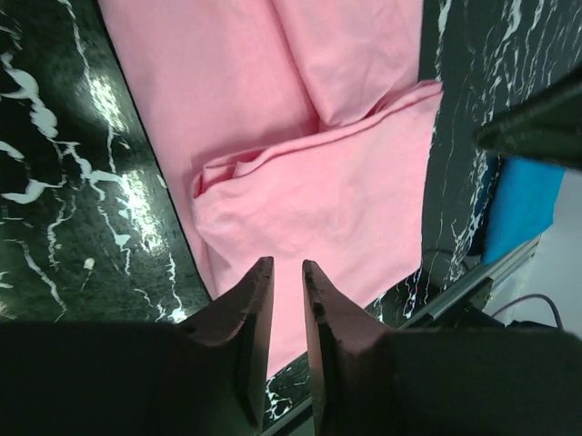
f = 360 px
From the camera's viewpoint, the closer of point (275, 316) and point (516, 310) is point (275, 316).
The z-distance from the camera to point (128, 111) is 6.9 inches.
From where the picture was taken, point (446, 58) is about 12.4 inches away.
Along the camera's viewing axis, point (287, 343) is 12.1 inches out.
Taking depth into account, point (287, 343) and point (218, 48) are 9.3 inches apart.
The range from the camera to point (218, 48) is 7.3 inches.
